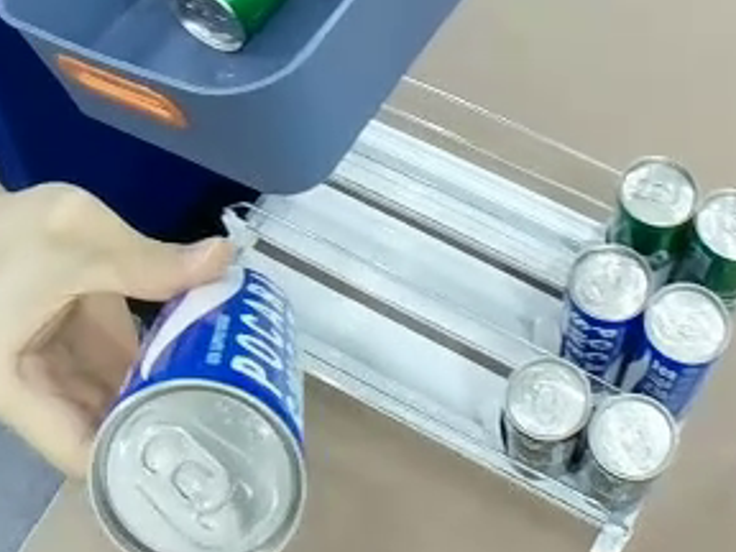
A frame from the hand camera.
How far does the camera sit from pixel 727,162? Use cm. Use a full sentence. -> Pixel 727,162 is at a depth of 72.2 centimeters.
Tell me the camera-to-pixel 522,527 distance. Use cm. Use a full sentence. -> Pixel 522,527 is at a depth of 61.7 centimeters.
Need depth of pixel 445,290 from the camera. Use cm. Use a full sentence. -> Relative to the camera, pixel 445,290 sits at a depth of 69.7 centimeters.
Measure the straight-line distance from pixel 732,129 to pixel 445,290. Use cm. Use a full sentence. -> Pixel 732,129 and pixel 445,290 are 28.7 centimeters apart.
